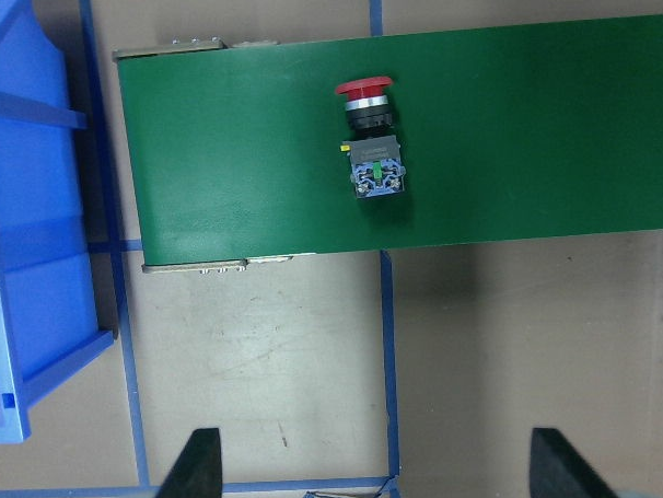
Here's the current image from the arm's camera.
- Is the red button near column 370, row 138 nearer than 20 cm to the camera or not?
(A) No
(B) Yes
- (A) No
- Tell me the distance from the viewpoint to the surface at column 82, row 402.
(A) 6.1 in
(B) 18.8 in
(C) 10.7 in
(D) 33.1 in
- (B) 18.8 in
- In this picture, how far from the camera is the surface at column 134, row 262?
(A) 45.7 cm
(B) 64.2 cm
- (A) 45.7 cm
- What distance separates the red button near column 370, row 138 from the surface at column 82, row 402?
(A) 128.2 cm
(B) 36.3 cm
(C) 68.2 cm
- (B) 36.3 cm
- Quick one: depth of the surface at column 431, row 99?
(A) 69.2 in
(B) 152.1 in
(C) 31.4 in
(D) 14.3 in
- (D) 14.3 in
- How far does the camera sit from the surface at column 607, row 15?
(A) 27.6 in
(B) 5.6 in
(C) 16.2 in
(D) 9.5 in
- (C) 16.2 in
